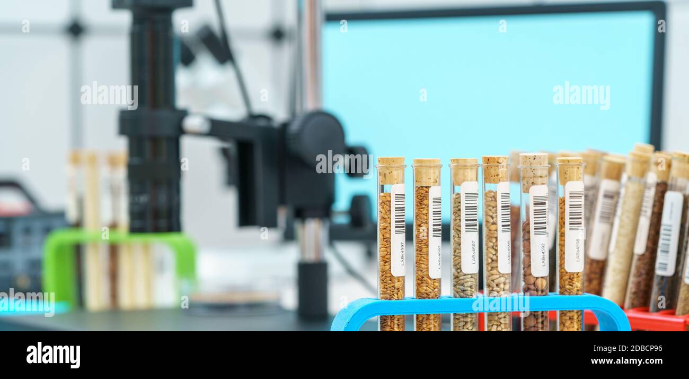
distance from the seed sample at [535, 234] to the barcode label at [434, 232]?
I get 2.5 inches.
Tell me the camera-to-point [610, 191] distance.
Depth: 36.1 inches.
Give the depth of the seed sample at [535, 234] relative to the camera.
Somewhere near 32.0 inches.
